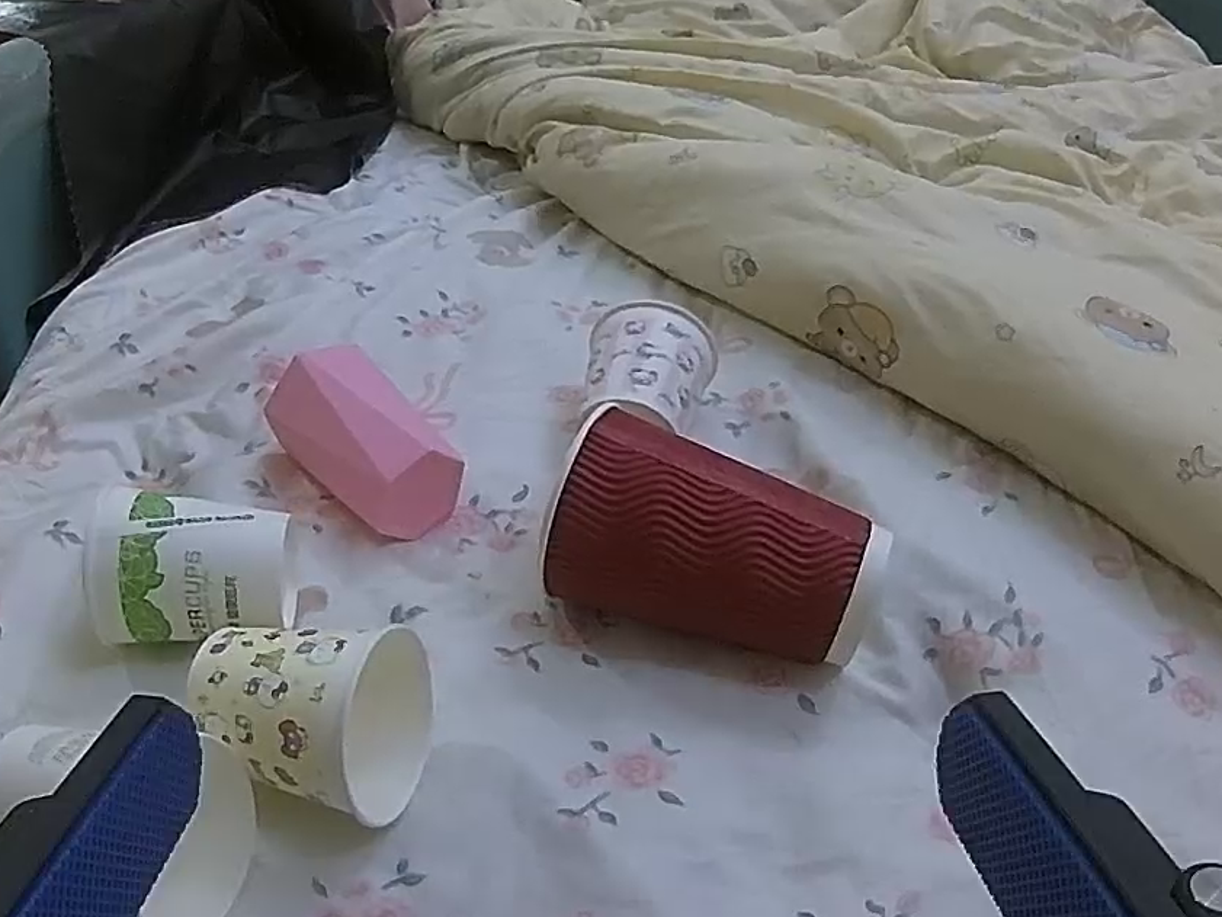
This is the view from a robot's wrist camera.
Someone sees this photo directly on a screen. Which half, left or right, should they look at to find the white cup seen at (173, 567)? Left
If rows were numbered upward starting from the bottom edge, which of the yellow bear-print cup seen at (327, 711) or the red cup seen at (666, 534) would be in a lower-numbered row? The yellow bear-print cup
If a robot used the white cup seen at (173, 567)'s position as its estimate of where the red cup seen at (666, 534) is, which way would that estimate be off in the image, right or left? Left
Sweeping your gaze down the frame from its upper edge, which would you notice first, the white cup seen at (173, 567) or the yellow bear-print cup seen at (327, 711)? The white cup
Would lifting the yellow bear-print cup seen at (327, 711) straight up in the picture leave it on the right side of the image? No
A hand sweeping in sideways from the right side of the frame would come level with which one first, the yellow bear-print cup seen at (327, 711) or the red cup seen at (666, 534)? The red cup
